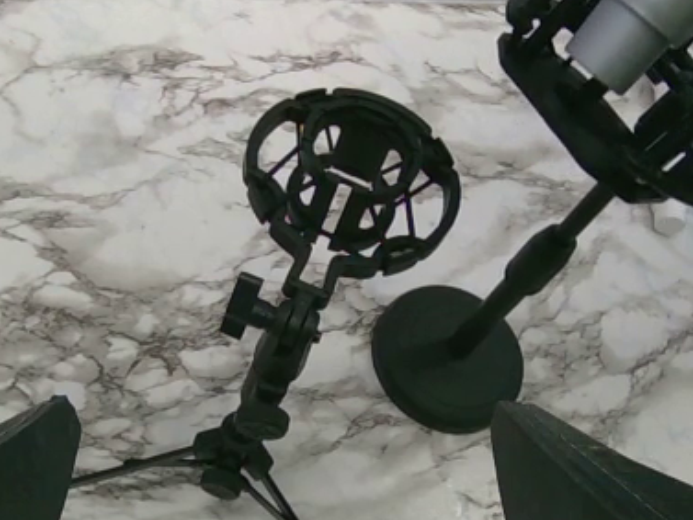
the spot at <48, 460> or the round-base stand at <447, 364> nearer to camera
Answer:
The spot at <48, 460>.
the spot at <102, 487> or the spot at <548, 326> nearer to camera
Answer:
The spot at <102, 487>.
the spot at <282, 272> or the spot at <214, 70> nearer to camera
Answer:
The spot at <282, 272>.
the spot at <52, 432> or the spot at <267, 260> nearer to camera
Answer:
The spot at <52, 432>.
how far away is the round-base stand at <447, 364> from the spot at <267, 260>
Roughly is fine.
Answer:
14 cm.
I'd like to know the distance between the spot at <282, 272> and the spot at <548, 326>. Roughly is fine.
Answer:
21 cm.
